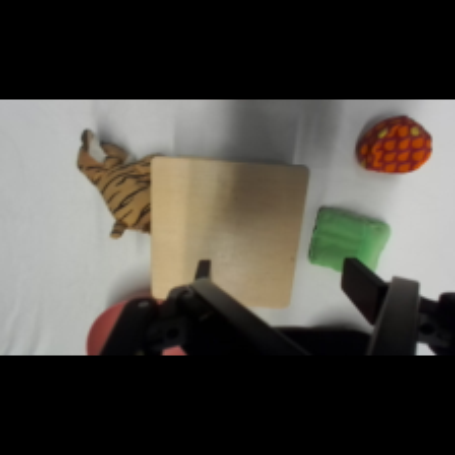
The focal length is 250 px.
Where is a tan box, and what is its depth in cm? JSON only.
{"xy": [228, 230], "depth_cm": 25.0}
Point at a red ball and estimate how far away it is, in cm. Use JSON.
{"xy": [395, 145], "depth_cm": 28.0}
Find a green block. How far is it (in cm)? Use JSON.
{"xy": [348, 238], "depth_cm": 31.7}
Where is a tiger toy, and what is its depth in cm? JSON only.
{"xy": [114, 185], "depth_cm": 27.9}
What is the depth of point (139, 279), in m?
0.381
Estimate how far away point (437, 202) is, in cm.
33.9
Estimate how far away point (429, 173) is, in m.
0.330
